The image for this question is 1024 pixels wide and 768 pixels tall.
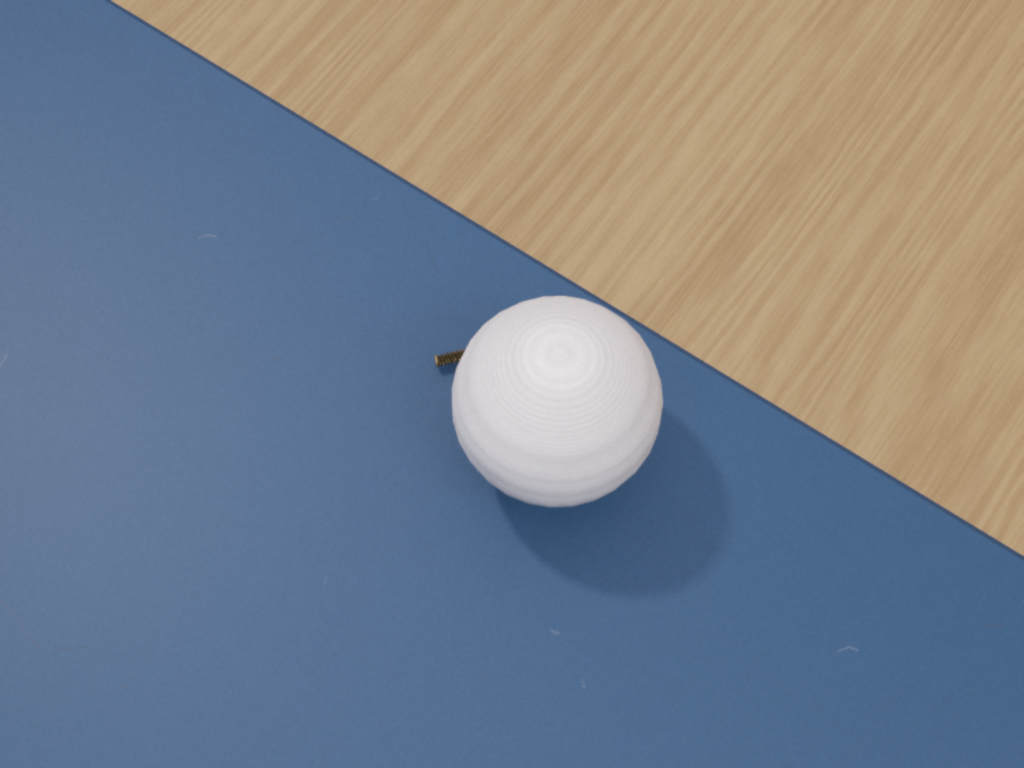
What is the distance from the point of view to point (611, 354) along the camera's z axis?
1.022 ft

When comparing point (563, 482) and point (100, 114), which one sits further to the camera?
point (100, 114)

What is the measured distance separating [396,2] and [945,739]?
1219mm

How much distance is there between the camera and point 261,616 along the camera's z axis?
331 mm

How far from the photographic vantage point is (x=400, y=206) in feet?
1.229

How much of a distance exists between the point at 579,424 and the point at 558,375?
0.010 metres

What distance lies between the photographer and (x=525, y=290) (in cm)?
36.5

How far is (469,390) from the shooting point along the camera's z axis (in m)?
0.316

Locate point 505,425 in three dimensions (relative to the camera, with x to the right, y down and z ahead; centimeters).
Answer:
(-0.1, 0.8, 31.0)

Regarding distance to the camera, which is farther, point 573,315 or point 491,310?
point 491,310

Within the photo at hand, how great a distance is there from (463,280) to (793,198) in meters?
1.032

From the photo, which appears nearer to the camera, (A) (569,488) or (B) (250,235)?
(A) (569,488)

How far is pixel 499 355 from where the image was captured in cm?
31.2

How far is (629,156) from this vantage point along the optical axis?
4.513ft

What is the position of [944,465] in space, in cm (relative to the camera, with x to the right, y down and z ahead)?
(34.1, 6.4, 125.0)

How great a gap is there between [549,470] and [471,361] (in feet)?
0.090

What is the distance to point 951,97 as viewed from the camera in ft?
4.605
